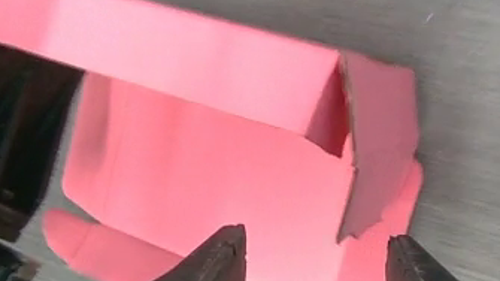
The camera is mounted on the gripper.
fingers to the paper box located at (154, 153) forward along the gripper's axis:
0.089 meters
